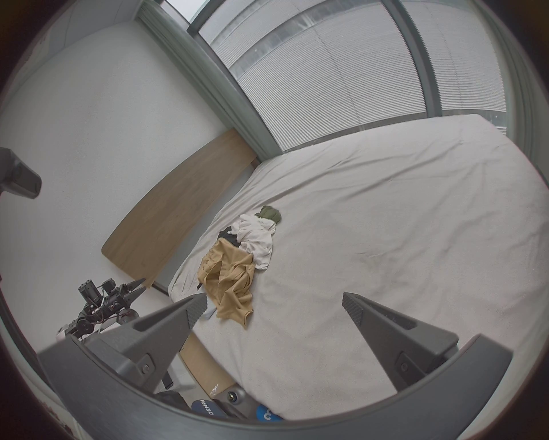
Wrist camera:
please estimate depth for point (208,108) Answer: 1179 millimetres
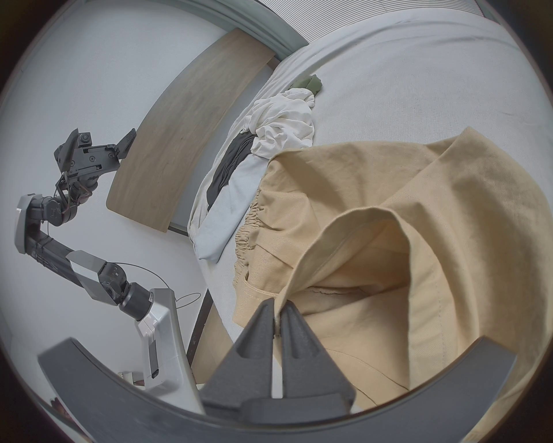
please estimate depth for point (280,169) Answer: 181 millimetres
